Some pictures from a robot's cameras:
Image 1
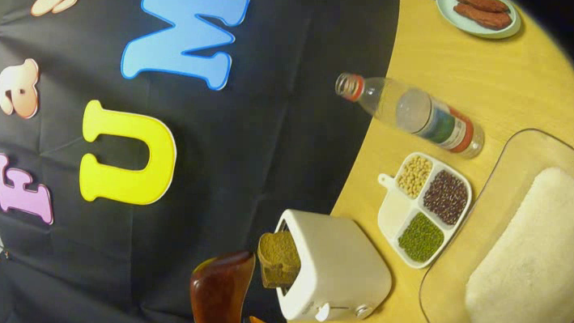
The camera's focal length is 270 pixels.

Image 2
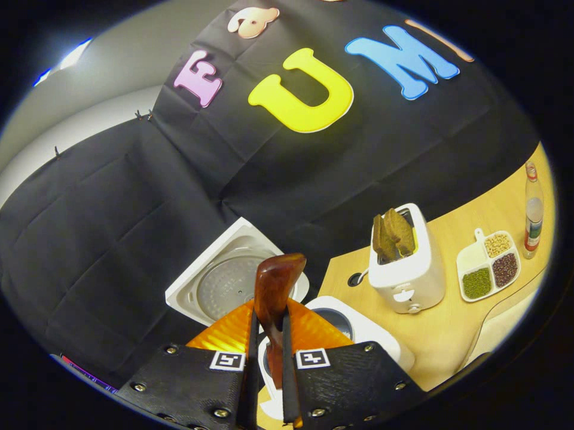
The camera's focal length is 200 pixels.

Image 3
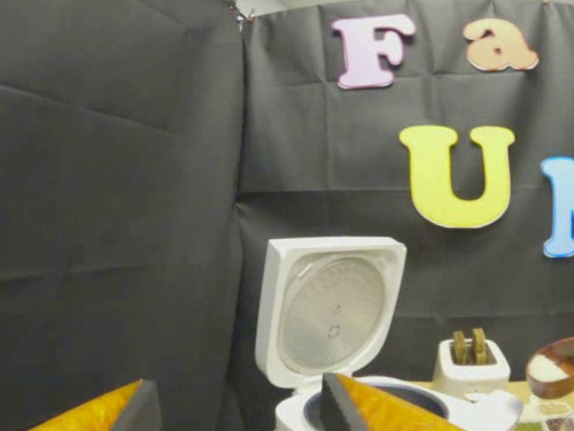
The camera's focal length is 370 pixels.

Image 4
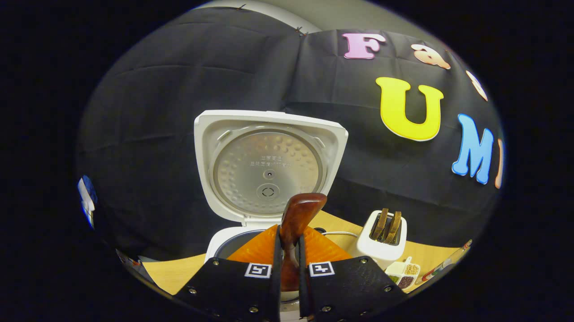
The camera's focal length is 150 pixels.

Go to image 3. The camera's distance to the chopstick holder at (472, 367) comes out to 59.7 cm.
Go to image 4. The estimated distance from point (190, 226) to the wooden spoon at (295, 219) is 102.3 cm.
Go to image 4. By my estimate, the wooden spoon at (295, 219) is 9.7 cm from the camera.
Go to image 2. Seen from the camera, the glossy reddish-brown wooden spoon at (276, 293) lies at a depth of 9.7 cm.
